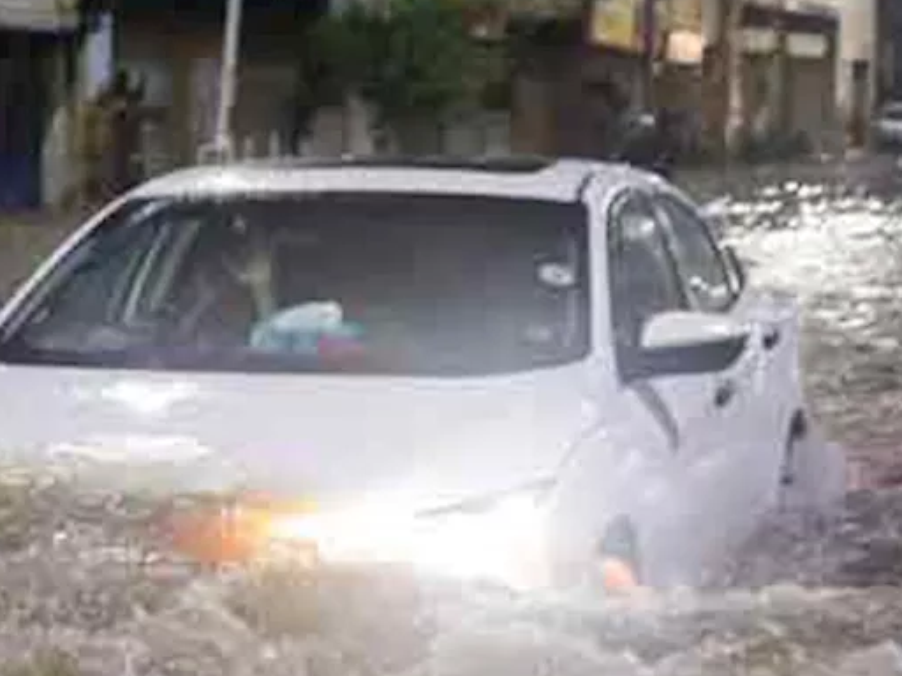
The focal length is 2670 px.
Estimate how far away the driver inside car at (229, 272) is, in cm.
732.4
